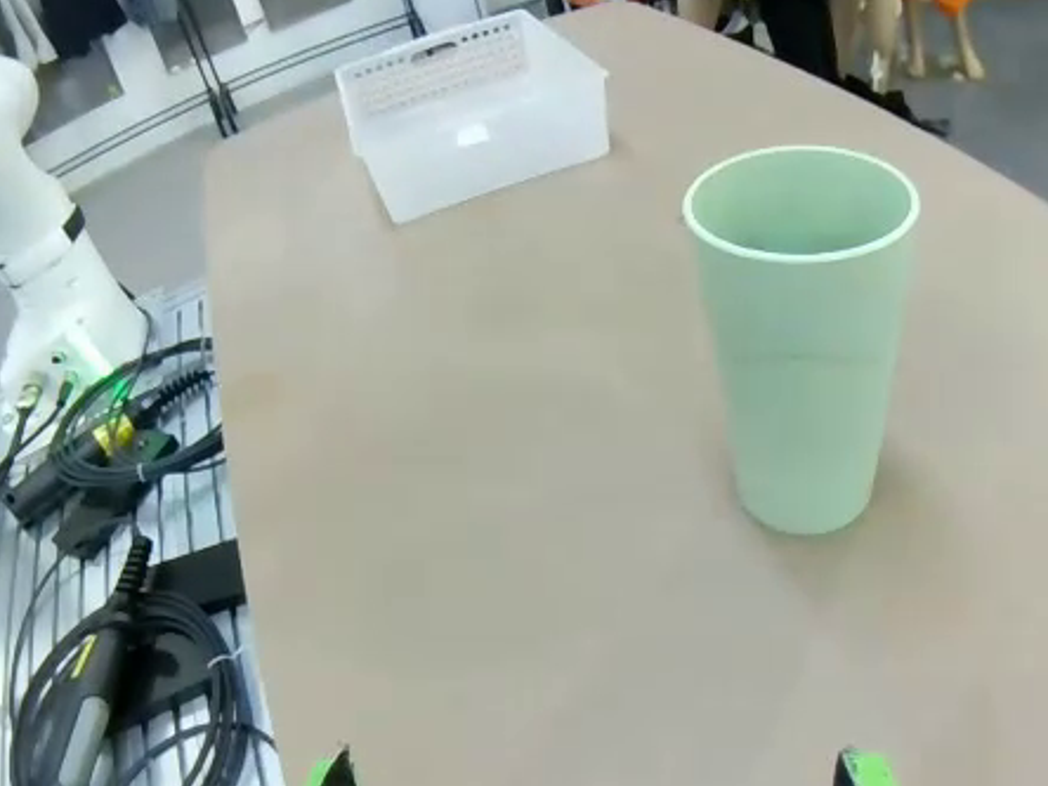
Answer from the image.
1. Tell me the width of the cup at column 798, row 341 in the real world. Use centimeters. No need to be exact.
7 centimeters
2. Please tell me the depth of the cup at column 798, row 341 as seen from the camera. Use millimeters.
295 millimeters
